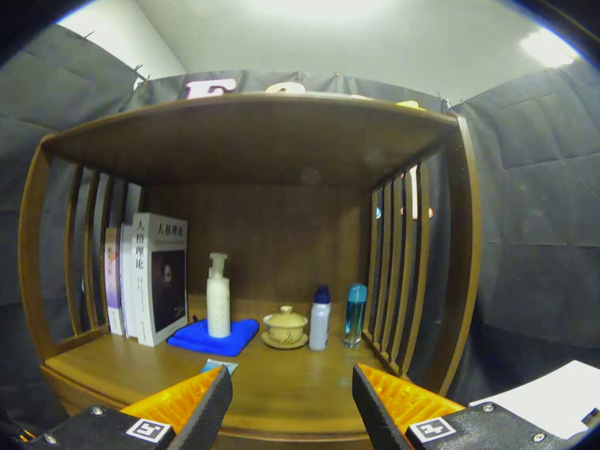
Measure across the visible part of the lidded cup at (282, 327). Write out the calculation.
True span ≈ 6.7 cm
Edges: (265, 327), (304, 327)
Span in the image = 304 − 265 = 39 px
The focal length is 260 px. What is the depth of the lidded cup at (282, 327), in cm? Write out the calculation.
Distance from the camera = focal length × true span ÷ span in the image = 260 × 6.7 ÷ 39 = 44.7 cm
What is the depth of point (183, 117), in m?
0.22
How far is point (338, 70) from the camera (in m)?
0.94
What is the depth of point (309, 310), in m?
0.55
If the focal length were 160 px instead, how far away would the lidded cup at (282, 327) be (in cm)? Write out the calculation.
Distance from the camera = focal length × true span ÷ span in the image = 160 × 6.7 ÷ 39 = 27.5 cm
